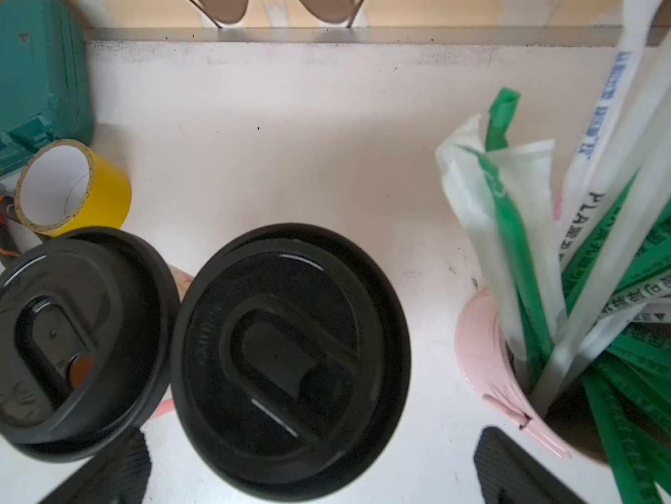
The picture puts the tape roll located at (82, 203) at a depth of 0.310m.
The picture puts the lid located at (292, 349) at a depth of 0.110m.
The lateral and vertical move bringing the gripper in line with the lid located at (292, 349) is 0.006m left and 0.014m up.
Centering the tool tip on the tape roll located at (82, 203) calls for a sideways translation of 0.211m left.
